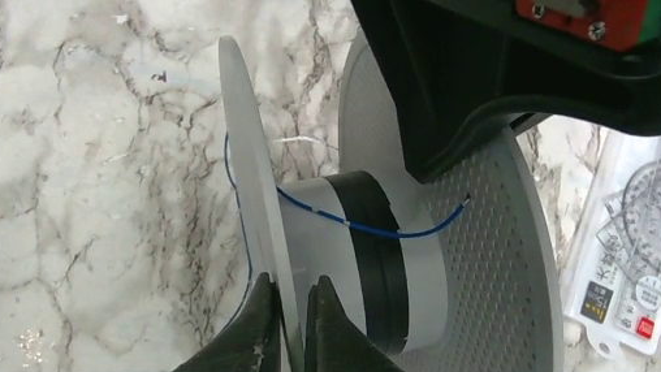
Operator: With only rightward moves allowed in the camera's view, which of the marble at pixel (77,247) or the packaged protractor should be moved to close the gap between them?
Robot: The marble.
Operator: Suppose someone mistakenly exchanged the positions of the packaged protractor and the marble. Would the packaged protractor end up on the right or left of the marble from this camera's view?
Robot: Left.
